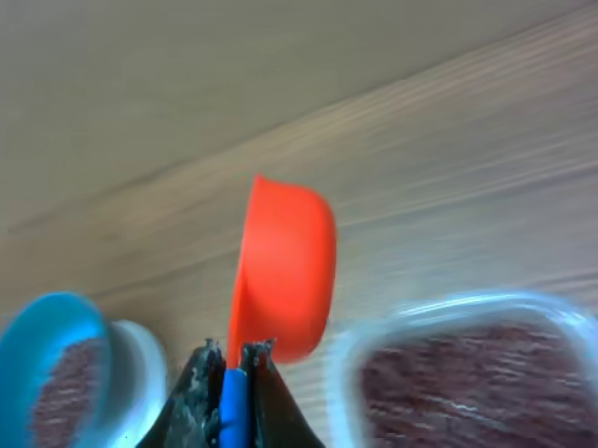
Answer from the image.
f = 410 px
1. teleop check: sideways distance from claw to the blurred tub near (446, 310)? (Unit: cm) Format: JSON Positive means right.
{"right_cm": 13.1}
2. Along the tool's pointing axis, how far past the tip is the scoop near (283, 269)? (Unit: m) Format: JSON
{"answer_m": 0.026}
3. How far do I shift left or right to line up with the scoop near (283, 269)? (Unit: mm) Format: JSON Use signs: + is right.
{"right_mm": 11}
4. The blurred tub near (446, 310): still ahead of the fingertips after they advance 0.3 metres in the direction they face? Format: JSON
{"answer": false}
